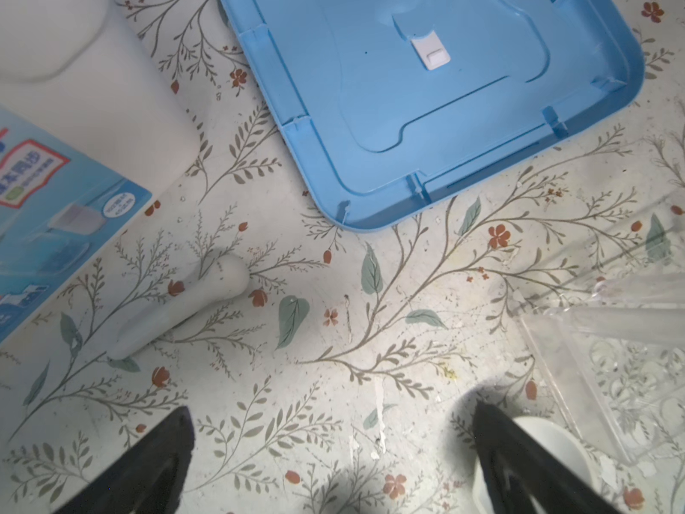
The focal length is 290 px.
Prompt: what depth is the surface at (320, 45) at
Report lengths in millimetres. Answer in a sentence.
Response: Its depth is about 211mm.

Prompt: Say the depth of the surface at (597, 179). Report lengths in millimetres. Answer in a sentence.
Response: It's roughly 208mm from the lens.

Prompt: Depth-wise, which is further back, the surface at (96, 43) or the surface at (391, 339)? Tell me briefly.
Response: Farther: the surface at (391, 339)

